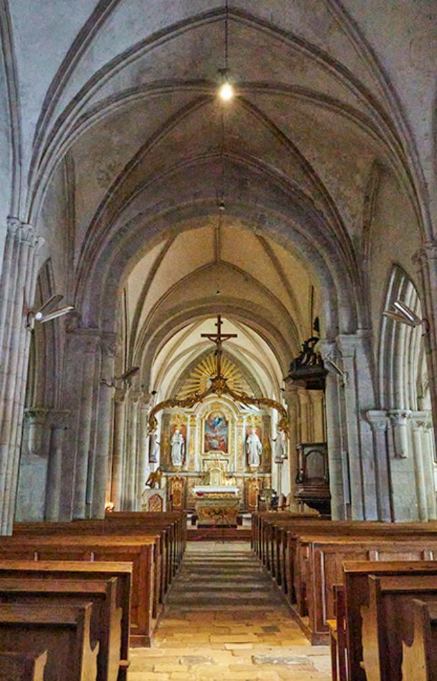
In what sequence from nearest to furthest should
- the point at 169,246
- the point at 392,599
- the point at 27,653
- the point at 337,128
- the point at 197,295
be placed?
the point at 27,653
the point at 392,599
the point at 337,128
the point at 169,246
the point at 197,295

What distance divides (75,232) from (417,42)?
754cm

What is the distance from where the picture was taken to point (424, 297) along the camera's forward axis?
8.56 metres

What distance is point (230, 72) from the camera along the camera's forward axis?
10.3 metres

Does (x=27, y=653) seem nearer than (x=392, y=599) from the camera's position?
Yes

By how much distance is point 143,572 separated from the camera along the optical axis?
5.21 metres

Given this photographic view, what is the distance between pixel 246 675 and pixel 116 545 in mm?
1615

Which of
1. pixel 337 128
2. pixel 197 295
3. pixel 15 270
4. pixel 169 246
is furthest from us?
pixel 197 295

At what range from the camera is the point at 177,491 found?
29750mm

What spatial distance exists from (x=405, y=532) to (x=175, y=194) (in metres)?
9.29

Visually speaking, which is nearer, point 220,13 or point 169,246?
point 220,13

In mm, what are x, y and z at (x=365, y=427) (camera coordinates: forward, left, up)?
(12016, -3139, -1853)

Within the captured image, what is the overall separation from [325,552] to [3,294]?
17.7ft

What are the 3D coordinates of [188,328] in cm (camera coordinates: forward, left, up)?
(2553, 136, 55)

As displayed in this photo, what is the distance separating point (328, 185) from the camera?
40.9 feet

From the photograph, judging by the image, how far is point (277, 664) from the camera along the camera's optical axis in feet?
15.2

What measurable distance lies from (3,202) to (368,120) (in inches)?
242

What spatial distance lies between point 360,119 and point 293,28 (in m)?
1.85

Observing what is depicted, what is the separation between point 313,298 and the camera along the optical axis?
1709 cm

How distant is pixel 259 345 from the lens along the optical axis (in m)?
26.3

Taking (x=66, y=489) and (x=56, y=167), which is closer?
(x=56, y=167)

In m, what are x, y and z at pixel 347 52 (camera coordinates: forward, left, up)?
(9.13, -2.09, 4.68)

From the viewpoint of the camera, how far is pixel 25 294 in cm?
816
